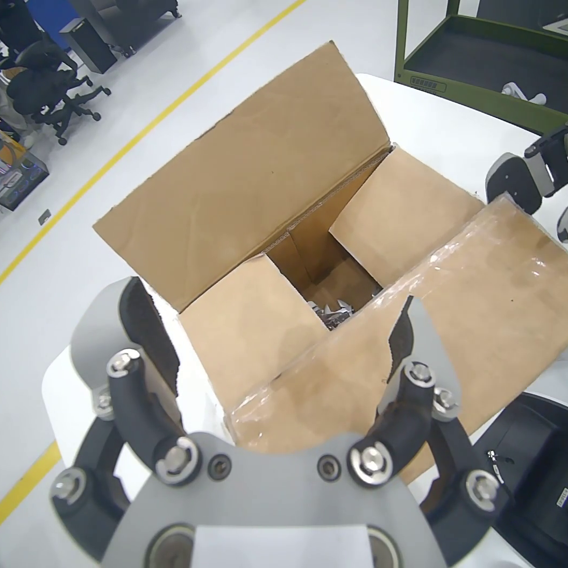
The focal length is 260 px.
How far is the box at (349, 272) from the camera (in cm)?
25.7
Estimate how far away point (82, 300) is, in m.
1.427
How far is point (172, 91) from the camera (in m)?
1.969
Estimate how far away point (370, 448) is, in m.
0.060
